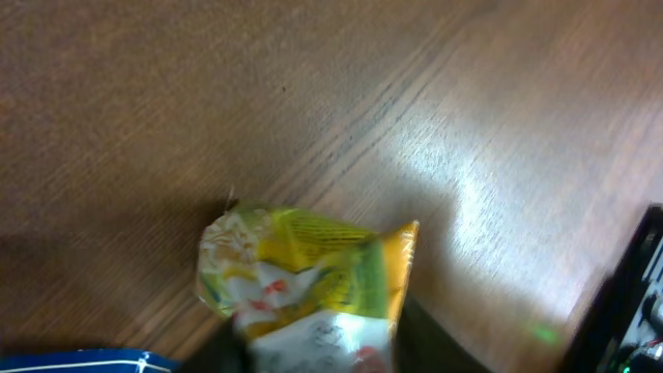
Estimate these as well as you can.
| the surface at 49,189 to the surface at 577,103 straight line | 16.0 in |
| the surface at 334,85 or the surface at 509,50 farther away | the surface at 509,50 |
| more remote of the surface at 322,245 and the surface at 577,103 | the surface at 577,103 |
